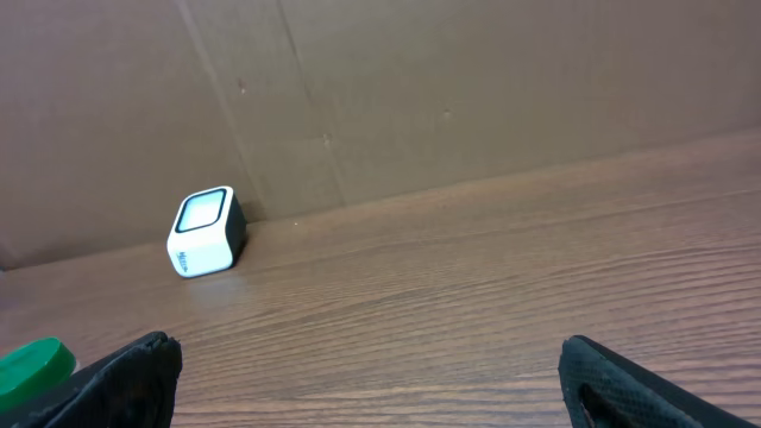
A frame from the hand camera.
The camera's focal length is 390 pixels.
I need to move sideways to line up with the green round lid near (38, 366), and the move is 10.9 inches left.
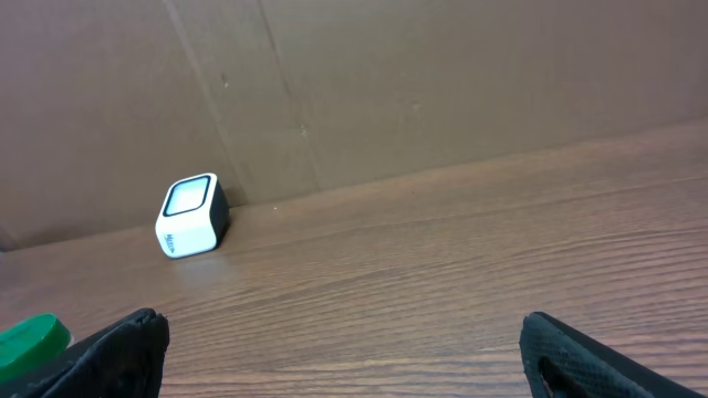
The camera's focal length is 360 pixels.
I need to move sideways to line up with the green round lid near (35, 341), and the move is 10.9 inches left.
